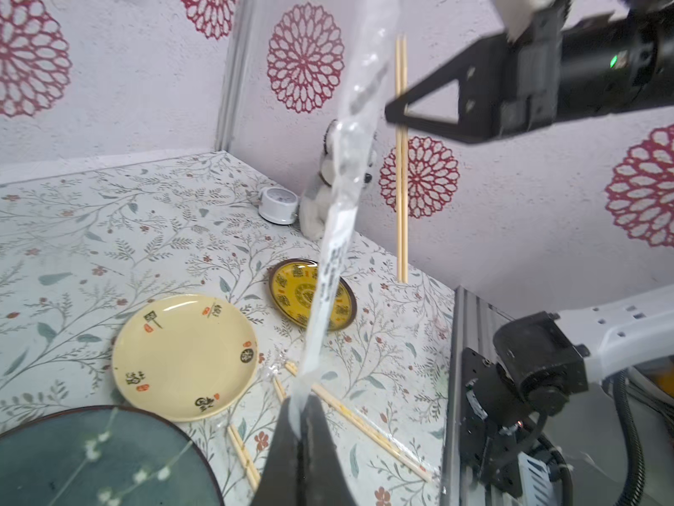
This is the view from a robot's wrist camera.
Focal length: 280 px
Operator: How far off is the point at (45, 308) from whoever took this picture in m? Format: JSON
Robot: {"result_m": 0.280}
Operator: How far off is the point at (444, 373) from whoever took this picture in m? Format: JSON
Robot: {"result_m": 0.483}
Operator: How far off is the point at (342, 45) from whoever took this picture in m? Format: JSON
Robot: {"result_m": 0.647}
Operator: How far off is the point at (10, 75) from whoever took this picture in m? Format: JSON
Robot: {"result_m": 0.363}
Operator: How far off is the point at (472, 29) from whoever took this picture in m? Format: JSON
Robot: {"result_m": 0.553}
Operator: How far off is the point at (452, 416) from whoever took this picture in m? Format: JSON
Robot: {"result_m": 0.423}
